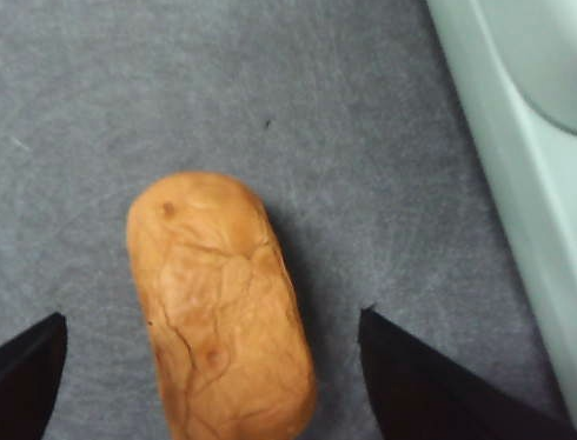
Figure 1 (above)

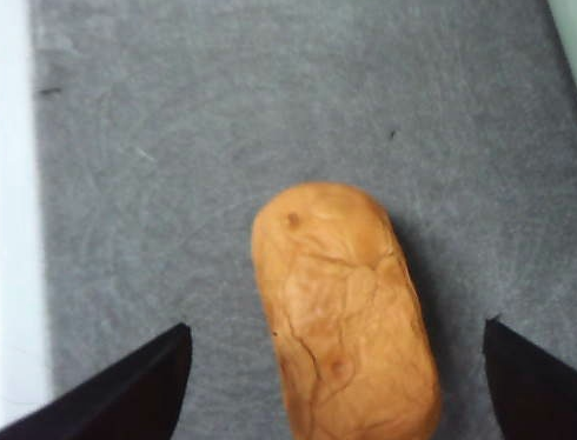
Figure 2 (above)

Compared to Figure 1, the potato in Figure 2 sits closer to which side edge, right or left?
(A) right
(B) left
A
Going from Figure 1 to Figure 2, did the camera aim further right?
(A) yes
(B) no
B
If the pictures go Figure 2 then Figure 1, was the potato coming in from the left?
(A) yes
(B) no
B
